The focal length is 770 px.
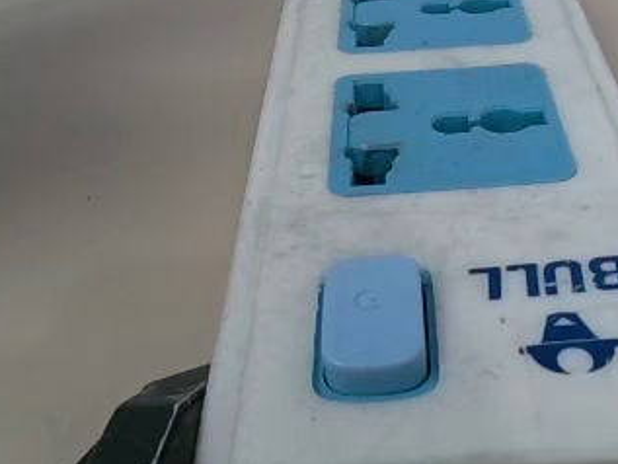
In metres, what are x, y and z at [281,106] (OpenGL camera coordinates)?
(-0.004, 0.019, -0.124)

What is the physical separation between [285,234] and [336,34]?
56 millimetres

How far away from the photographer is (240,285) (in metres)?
0.090

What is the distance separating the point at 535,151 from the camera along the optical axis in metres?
0.104

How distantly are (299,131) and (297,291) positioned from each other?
3.6 centimetres

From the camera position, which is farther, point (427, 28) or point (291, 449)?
point (427, 28)

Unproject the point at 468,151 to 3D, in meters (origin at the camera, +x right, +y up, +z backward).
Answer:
(0.022, 0.011, -0.106)

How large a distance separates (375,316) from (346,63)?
65 millimetres

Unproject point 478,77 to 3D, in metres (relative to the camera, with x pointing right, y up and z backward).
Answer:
(0.027, 0.024, -0.122)

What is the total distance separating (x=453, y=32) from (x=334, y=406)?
8.5 centimetres

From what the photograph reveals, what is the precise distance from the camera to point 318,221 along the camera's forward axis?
97 millimetres

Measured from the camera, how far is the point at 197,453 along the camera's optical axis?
72 millimetres

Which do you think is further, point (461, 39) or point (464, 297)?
point (461, 39)

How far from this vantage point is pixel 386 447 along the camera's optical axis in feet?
0.223

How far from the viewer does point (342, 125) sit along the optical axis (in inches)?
4.53

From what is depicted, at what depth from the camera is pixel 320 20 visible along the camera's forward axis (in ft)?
0.479

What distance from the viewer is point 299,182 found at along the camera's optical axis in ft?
0.347

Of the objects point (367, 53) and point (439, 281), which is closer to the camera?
point (439, 281)

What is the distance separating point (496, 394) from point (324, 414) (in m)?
0.016

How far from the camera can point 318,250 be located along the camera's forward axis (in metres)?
0.093
